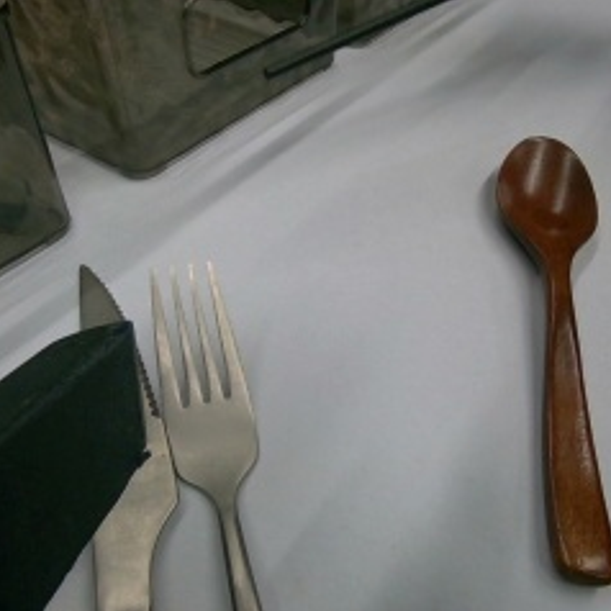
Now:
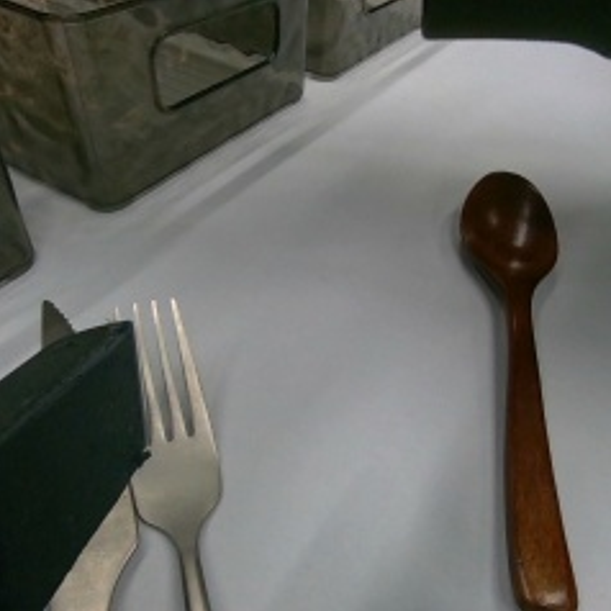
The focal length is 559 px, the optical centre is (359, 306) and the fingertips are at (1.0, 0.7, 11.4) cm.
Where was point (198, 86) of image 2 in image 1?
[229, 51]
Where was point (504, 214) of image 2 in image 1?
[542, 180]
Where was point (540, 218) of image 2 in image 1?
[580, 184]
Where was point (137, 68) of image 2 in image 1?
[169, 32]
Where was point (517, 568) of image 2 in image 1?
[556, 534]
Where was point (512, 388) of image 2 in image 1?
[550, 356]
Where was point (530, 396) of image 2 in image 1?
[569, 364]
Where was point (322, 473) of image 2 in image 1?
[357, 437]
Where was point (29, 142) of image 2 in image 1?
[63, 108]
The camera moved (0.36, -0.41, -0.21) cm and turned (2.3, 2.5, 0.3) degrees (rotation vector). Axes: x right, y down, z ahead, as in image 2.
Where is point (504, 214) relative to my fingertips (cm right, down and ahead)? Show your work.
Match in image 1: (542, 180)
Lens distortion: small, but the shift is too small to rely on once the turn is undone
Depth by eye ~ 23.1 cm
Right of the camera = (x - centre x) * depth / focal length = (504 - 359) * 23.1 / 559 = 6.0 cm
Down from the camera = (y - centre y) * depth / focal length = (214 - 306) * 23.1 / 559 = -3.8 cm
From the fingertips = (right, down, depth) - fingertips = (6.0, -3.8, 23.1) - (1.0, 0.7, 11.4) = (5.0, -4.5, 11.7) cm
Between the fingers? no
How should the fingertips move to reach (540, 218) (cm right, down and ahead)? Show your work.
Match in image 1: (580, 184)
Lens distortion: small
With the camera's turn undone = (580, 184) rotated by (-2.3, -2.5, -0.3) degrees = (550, 208)
Shift in x = 550 - 540 = 10 px
Pixels from centre = 550 - 359 = 191 px
Depth = (focal length * move right - pixels from centre * move ahead) / shift = (559 * 0.36 - 191 * (-0.21)) / 10 = (201.24 - (-40.11)) / 10 = 241.35 / 10 = 24.1 cm
Right of the camera = (x - centre x) * depth / focal length = (540 - 359) * 24.1 / 559 = 7.8 cm
Down from the camera = (y - centre y) * depth / focal length = (218 - 306) * 24.1 / 559 = -3.8 cm
From the fingertips = (right, down, depth) - fingertips = (7.8, -3.8, 24.1) - (1.0, 0.7, 11.4) = (6.8, -4.5, 12.7) cm
Between the fingers? no
